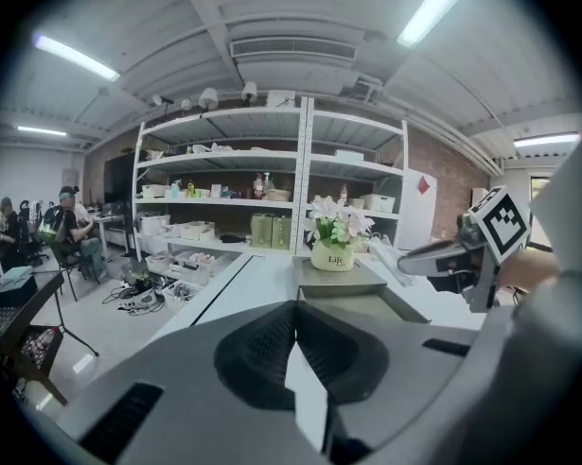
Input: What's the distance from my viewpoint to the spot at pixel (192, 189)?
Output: 120.6 cm.
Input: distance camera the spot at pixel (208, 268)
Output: 113.6 cm.
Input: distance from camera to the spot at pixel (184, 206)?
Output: 180.7 cm.
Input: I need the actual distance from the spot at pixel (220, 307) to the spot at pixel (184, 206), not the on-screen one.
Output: 216.9 cm.
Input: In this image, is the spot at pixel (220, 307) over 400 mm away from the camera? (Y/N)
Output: N.
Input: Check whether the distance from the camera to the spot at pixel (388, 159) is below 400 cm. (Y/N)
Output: Y.
